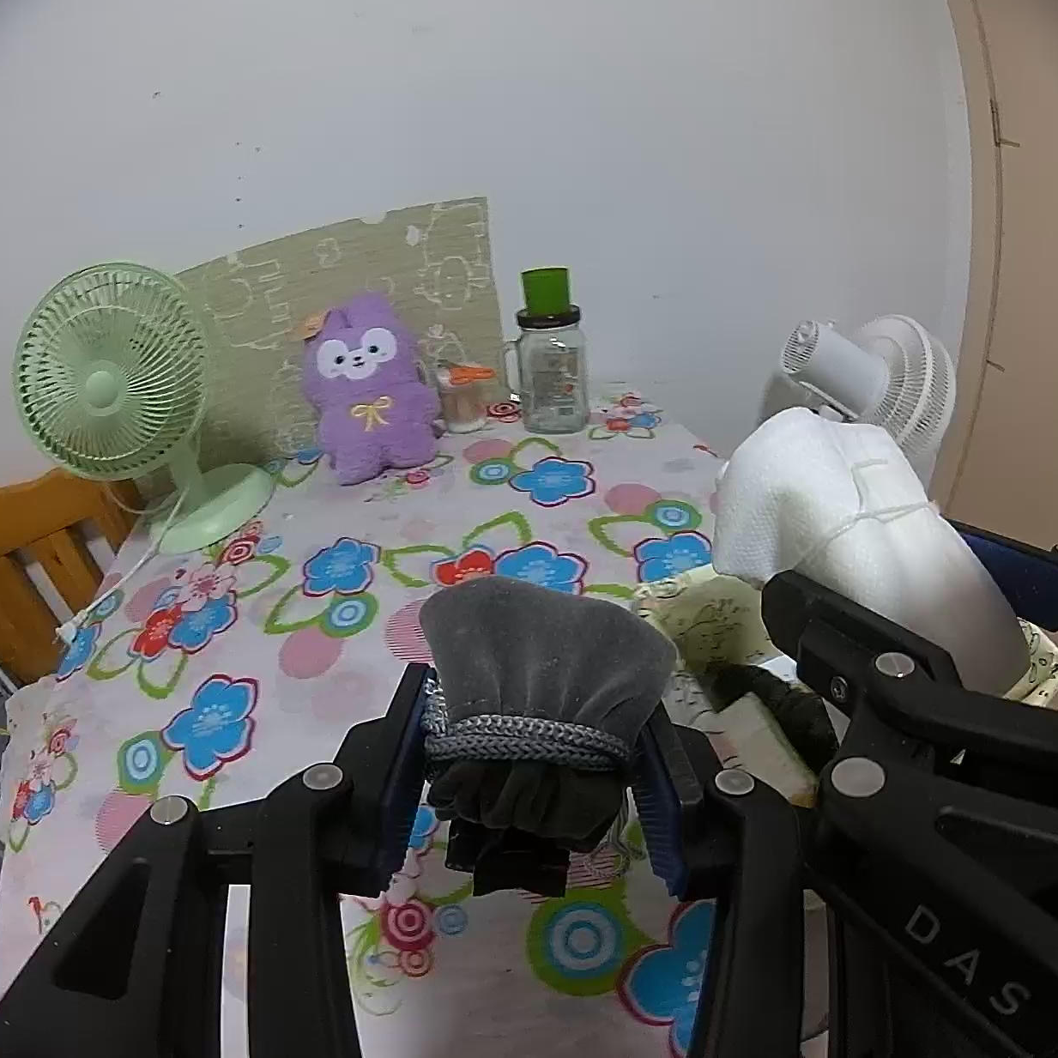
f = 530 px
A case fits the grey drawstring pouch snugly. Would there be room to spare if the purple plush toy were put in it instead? No
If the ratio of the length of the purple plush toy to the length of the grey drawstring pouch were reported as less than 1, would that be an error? Yes
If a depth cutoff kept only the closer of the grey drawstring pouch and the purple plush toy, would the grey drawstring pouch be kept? Yes
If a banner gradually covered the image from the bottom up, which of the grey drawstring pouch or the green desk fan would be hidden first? The grey drawstring pouch
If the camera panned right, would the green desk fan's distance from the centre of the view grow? Yes
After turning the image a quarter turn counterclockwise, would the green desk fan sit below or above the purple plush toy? Below
